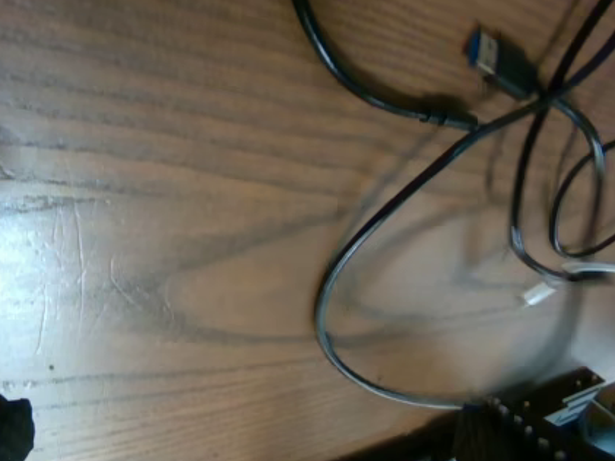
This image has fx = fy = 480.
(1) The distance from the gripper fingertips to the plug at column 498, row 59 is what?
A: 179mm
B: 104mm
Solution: A
